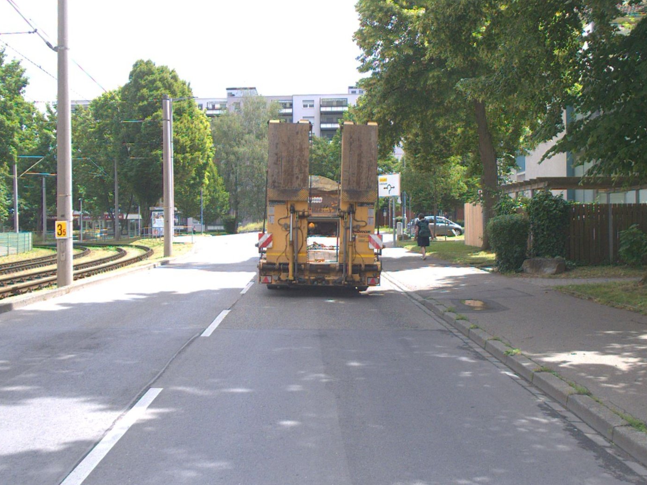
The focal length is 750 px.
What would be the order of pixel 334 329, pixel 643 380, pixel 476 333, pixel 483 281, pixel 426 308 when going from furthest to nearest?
1. pixel 483 281
2. pixel 426 308
3. pixel 334 329
4. pixel 476 333
5. pixel 643 380

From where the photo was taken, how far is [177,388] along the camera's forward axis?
22.8 feet

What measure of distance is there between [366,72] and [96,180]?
54105mm

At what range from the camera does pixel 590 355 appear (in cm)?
822

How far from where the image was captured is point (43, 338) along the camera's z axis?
391 inches

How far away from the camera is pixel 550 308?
12312mm

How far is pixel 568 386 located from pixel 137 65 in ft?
206

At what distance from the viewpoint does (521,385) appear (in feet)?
24.2

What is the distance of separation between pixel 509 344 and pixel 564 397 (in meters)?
2.41

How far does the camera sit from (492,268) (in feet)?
69.1

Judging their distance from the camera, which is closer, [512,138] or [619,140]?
[619,140]

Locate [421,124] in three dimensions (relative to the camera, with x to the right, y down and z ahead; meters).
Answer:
(4.00, -4.56, 30.44)

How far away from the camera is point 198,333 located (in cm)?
1049

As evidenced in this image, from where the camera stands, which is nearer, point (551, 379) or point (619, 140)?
point (551, 379)

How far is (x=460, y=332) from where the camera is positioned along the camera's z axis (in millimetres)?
10962

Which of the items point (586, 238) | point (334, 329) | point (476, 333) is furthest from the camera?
point (586, 238)

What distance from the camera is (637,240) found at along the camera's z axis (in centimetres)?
1875

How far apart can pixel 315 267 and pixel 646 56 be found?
7514mm

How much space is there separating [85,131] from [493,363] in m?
71.8

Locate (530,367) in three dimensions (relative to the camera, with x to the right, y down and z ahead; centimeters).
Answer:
(218, 126, 793)

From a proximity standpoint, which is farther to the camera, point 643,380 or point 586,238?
point 586,238

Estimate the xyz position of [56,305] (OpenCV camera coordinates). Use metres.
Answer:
(-4.88, 1.09, 13.81)

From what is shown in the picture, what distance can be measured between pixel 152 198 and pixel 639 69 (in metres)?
55.5
